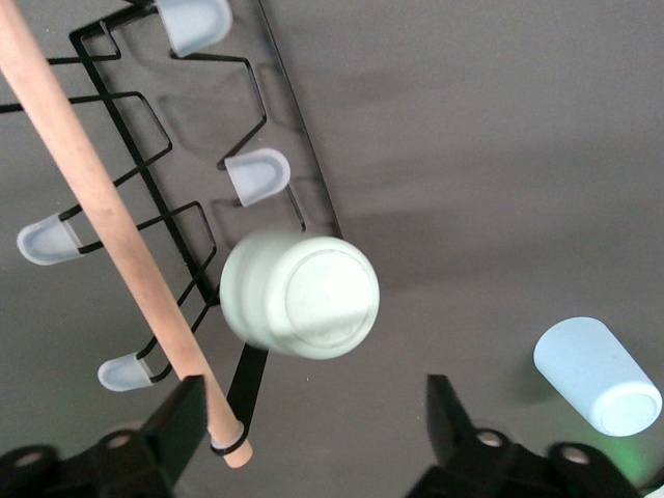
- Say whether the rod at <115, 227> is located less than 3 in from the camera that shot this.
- No.
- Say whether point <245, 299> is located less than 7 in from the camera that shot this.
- No.
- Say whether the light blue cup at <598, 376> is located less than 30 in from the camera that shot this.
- Yes.
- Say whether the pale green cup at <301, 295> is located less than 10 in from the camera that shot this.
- Yes.
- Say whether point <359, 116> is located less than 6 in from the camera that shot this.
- No.
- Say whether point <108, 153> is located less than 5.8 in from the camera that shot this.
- No.
